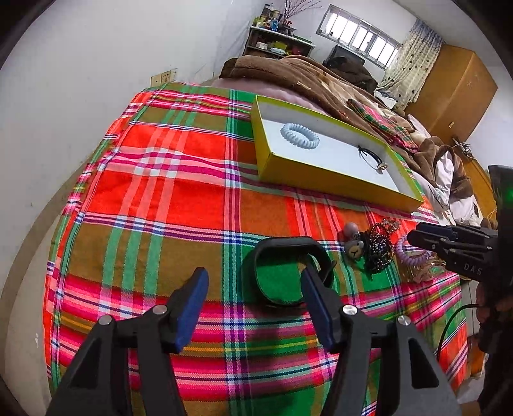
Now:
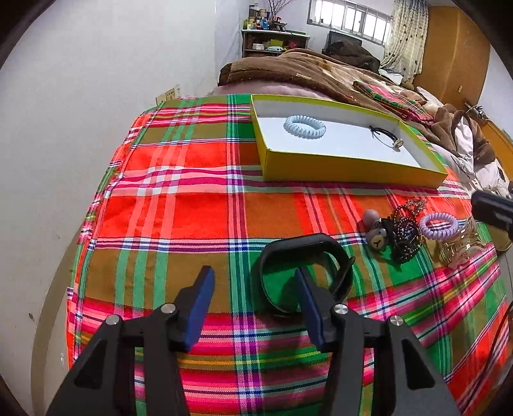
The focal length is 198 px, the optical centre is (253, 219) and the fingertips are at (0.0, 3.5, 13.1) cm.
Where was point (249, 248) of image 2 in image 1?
[242, 242]
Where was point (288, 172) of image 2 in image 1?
[283, 177]
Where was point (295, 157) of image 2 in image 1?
[291, 163]
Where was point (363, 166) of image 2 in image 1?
[348, 182]
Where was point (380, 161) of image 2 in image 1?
[363, 180]
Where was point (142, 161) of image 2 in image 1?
[141, 139]
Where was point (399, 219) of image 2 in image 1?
[374, 234]
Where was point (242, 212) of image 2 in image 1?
[237, 207]
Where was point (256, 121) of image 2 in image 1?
[260, 122]
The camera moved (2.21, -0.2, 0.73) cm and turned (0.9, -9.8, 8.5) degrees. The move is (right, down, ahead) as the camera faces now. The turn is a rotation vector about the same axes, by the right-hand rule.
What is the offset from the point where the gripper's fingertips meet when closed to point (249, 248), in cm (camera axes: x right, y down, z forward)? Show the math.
Match in image 1: (242, 242)
Lens distortion: small
Without the rotation = (242, 242) rotated by (-0.9, 9.8, -8.5) degrees = (280, 244)
Shift in x = 280 - 249 = 31 px
Pixels from centre = 280 - 253 = 27 px
Depth = (focal length × move right - pixels from centre × move ahead) / shift = (198 × 2.21 - 27 × 0.73) / 31 = (437.58 - 19.71) / 31 = 417.87 / 31 = 13.5 cm
Right of the camera = (x - centre x) × depth / focal length = (249 - 253) × 13.5 / 198 = -0.3 cm
Down from the camera = (y - centre y) × depth / focal length = (248 - 219) × 13.5 / 198 = 2.0 cm
From the fingertips = (right, down, depth) - fingertips = (-0.3, 2.0, 13.5) - (0.0, 3.5, 13.1) = (-0.3, -1.5, 0.4) cm
Would closing now pinch that exact spot? maybe
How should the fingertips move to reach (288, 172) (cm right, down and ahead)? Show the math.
Match in image 1: (283, 177)
Lens distortion: small
Without the rotation = (283, 177) rotated by (-0.9, 9.8, -8.5) degrees = (312, 172)
Shift in x = 312 - 288 = 24 px
Pixels from centre = 312 - 253 = 59 px
Depth = (focal length × move right - pixels from centre × move ahead) / shift = (198 × 2.21 - 59 × 0.73) / 24 = (437.58 - 43.07) / 24 = 394.51 / 24 = 16.4 cm
Right of the camera ≈ 3.0 cm
Down from the camera ≈ -4.1 cm
From the fingertips = (right, down, depth) - fingertips = (3.0, -4.1, 16.4) - (0.0, 3.5, 13.1) = (3.0, -7.6, 3.3) cm
Would closing now pinch that exact spot? no
